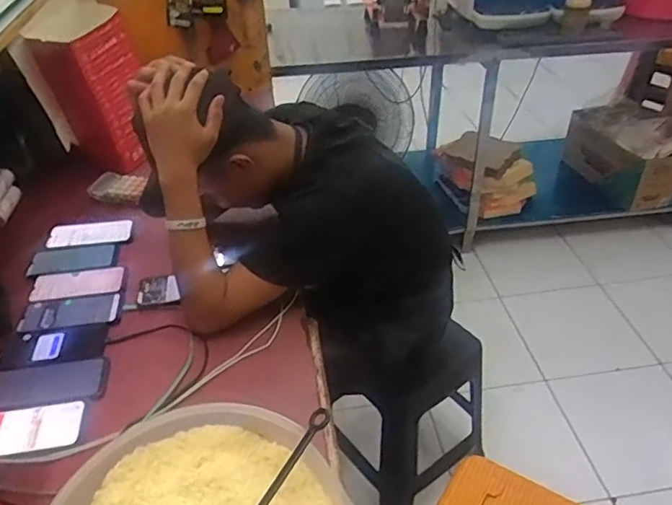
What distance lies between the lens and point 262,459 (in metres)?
0.52

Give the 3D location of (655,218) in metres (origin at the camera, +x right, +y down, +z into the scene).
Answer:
(1.345, -0.144, 2.332)

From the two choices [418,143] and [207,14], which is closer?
[207,14]

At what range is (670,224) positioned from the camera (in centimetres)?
233.6

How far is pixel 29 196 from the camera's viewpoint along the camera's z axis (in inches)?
49.66

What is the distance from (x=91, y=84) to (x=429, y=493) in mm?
1275

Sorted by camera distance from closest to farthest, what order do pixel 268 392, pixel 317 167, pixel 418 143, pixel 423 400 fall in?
pixel 268 392 < pixel 317 167 < pixel 423 400 < pixel 418 143

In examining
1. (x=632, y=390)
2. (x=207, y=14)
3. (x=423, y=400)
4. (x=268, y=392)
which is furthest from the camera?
(x=632, y=390)

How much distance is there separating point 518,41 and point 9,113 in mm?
1565

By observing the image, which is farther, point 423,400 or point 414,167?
point 414,167

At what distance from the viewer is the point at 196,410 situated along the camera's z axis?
522mm

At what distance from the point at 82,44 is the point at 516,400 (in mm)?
1582

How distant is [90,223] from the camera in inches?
45.62

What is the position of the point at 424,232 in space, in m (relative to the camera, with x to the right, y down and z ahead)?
(0.172, -0.039, 1.076)

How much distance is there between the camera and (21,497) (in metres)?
0.69

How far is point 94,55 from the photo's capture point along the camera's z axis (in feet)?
4.07

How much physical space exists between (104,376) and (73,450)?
0.13 meters

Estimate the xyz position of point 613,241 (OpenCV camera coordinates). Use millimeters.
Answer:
(1181, -47, 2350)

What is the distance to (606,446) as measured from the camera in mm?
1803

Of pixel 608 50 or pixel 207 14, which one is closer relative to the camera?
pixel 207 14

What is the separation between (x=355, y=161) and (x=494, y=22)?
1.19 meters

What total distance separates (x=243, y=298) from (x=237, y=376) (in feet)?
0.41

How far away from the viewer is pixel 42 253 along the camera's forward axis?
42.42 inches
